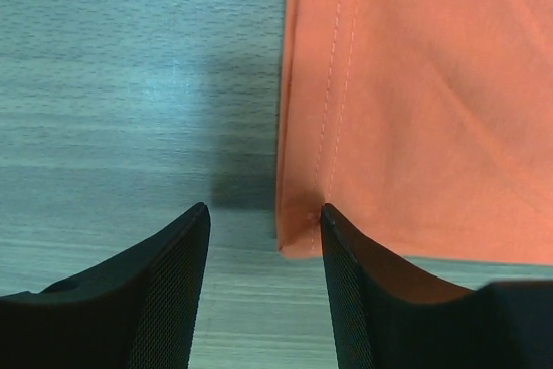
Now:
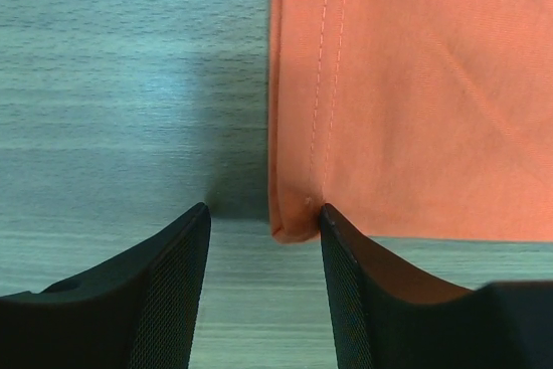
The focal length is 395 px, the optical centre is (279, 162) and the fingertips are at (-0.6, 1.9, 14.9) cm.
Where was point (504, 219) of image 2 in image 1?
[497, 242]
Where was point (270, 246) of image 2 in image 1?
[276, 262]
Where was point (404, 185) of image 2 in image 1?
[404, 205]
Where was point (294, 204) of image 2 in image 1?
[299, 217]
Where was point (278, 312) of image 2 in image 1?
[281, 323]
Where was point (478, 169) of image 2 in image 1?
[473, 194]
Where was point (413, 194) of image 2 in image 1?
[413, 215]
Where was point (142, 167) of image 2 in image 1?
[158, 186]
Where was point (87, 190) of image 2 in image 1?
[106, 206]
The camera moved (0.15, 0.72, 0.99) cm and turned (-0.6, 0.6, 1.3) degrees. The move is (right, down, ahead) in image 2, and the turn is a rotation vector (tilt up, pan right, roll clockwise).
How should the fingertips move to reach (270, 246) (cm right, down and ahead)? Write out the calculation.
In image 1: (276, 262)
Lens distortion: small
Corrected for the turn = (276, 262) rotated by (0.6, -0.6, -1.3) degrees = (274, 258)
Shift in y = 258 - 246 = 12 px
Pixels from centre = 258 - 162 = 96 px
Depth = (focal length × move down - pixels from centre × move ahead) / shift = (395 × 0.72 - 96 × 0.99) / 12 = (284.4 - 95.04) / 12 = 189.36 / 12 = 15.8 cm
Right of the camera = (x - centre x) × depth / focal length = (270 - 279) × 15.8 / 395 = -0.4 cm
Down from the camera = (y - centre y) × depth / focal length = (246 - 162) × 15.8 / 395 = 3.4 cm
Offset = (right, down, depth) - fingertips = (-0.4, 3.4, 15.8) - (-0.6, 1.9, 14.9) = (0.2, 1.5, 0.9) cm
Between the fingers? maybe
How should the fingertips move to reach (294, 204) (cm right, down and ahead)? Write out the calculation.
In image 1: (299, 217)
Lens distortion: too large to triangulate
Depth ≈ 15.0 cm
Right of the camera = (x - centre x) × depth / focal length = (294 - 279) × 15.0 / 395 = 0.6 cm
Down from the camera = (y - centre y) × depth / focal length = (204 - 162) × 15.0 / 395 = 1.6 cm
Offset = (right, down, depth) - fingertips = (0.6, 1.6, 15.0) - (-0.6, 1.9, 14.9) = (1.2, -0.3, 0.1) cm
Between the fingers? yes
